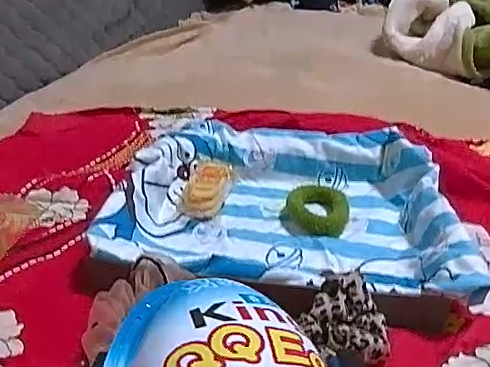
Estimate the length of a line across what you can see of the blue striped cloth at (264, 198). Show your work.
Real span ≈ 31.9 cm
Opposite edges: (122, 186), (456, 216)
Apparent span = √((456 - 122)² + (216 - 186)²) = 335 px
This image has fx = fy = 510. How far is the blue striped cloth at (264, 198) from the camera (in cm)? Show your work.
Depth = focal length · real span / apparent span = 510 · 31.9 / 335 = 48.6 cm
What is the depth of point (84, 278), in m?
0.448
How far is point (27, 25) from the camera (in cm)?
98.1
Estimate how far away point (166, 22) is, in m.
1.539
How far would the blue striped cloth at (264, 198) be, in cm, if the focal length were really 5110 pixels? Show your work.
Depth = focal length · real span / apparent span = 5110 · 31.9 / 335 = 486.6 cm
